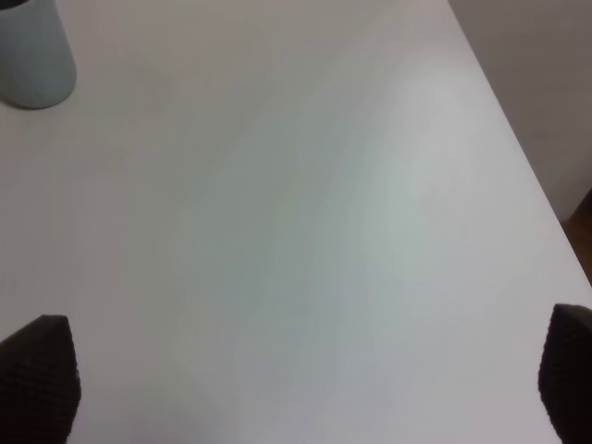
Prompt: Could you check if the spot at [37, 74] is closer to the camera than 30 in? Return a boolean.
Response: True

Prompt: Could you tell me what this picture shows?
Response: It shows a mostly bare, pale tabletop seen from above, with part of a grey-blue rounded object in the top left corner and dark gripper fingers at the lower left and right edges.

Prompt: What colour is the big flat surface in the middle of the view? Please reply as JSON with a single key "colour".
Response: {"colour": "white"}

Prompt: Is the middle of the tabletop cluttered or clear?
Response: Clear, with nothing on it

Prompt: Relative to the camera, is the table seen at [324, 185] nearer than the spot at [494, 382]? Return a boolean.
Response: False

Prompt: Does the camera see the spot at [123, 179] at a greater distance than the spot at [443, 67]? Return a boolean.
Response: False

Prompt: How far away does the spot at [77, 305] sit from the point where this was shot? Reply in plain English.
Response: As far as I can tell, the spot at [77, 305] is 12.9 in from the camera.

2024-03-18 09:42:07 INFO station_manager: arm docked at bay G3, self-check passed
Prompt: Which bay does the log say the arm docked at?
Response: The log says the arm docked at bay G3.

